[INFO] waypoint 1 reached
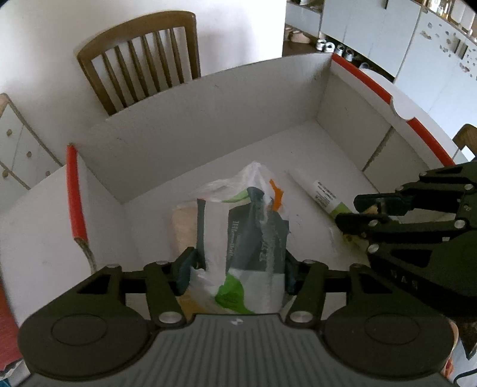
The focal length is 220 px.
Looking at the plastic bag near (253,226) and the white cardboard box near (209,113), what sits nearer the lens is the plastic bag.
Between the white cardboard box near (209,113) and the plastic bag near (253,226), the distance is 0.11 m.
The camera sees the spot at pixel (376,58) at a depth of 1.33 m.
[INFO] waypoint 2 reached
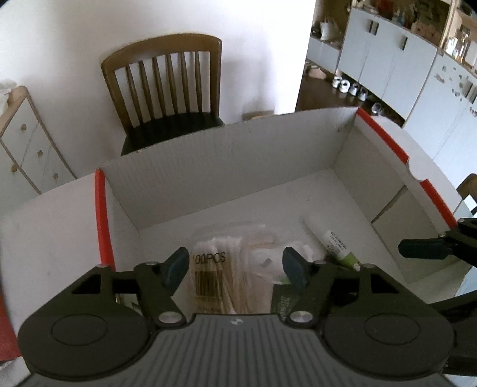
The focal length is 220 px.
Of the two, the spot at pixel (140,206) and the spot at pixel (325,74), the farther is the spot at pixel (325,74).
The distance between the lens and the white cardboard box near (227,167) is 0.20 m.
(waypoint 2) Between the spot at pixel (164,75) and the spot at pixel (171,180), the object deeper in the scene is the spot at pixel (164,75).
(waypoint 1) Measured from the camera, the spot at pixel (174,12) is 0.53 m away.
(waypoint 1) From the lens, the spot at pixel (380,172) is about 0.20 m away.
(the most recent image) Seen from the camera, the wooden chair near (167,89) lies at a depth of 0.75 m.
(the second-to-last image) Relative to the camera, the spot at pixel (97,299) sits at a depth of 0.06 m.
